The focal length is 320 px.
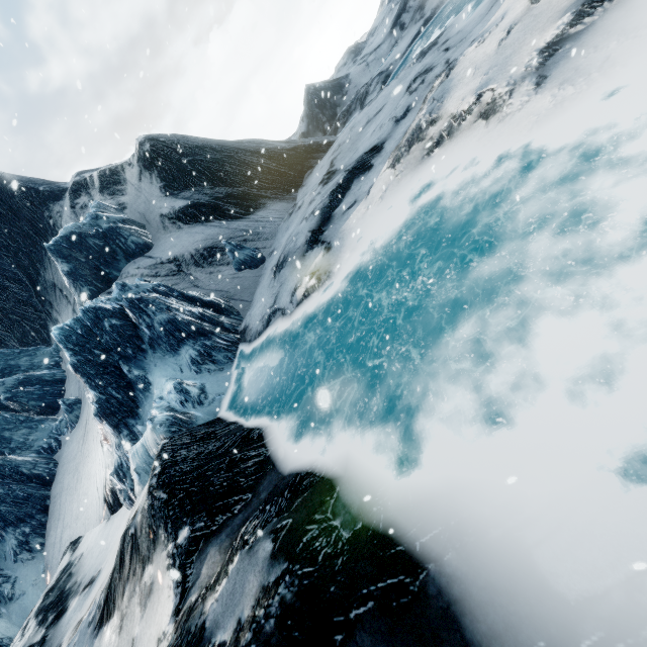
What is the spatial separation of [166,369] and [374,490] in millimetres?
10961

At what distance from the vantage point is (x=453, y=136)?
7.05 meters

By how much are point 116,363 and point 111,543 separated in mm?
6424

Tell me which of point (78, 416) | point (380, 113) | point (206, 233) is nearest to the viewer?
point (380, 113)

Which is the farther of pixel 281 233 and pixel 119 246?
pixel 119 246

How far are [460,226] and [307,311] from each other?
450 centimetres

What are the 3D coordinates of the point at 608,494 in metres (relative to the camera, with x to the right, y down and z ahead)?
(2.01, 1.21, 2.29)

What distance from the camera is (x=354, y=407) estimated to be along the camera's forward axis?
5129 millimetres

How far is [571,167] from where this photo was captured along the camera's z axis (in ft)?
14.0

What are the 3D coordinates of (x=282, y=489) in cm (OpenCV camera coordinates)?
(-60, 245, 477)

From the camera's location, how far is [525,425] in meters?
3.00

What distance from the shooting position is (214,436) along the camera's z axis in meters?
7.66

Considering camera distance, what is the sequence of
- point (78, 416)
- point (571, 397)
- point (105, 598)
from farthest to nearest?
point (78, 416) > point (105, 598) > point (571, 397)

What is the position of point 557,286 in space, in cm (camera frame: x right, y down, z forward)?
(255, -40, 353)

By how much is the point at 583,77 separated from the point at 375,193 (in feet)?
16.5

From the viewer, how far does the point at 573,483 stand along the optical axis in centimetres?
247

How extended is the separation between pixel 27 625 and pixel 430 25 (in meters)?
32.7

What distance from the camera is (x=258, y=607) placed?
3211mm

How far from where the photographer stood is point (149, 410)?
12.0m

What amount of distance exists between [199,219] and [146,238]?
3799 mm

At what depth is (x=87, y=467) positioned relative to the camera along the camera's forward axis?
15820 millimetres

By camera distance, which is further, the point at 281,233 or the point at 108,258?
the point at 108,258

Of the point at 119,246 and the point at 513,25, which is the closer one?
the point at 513,25
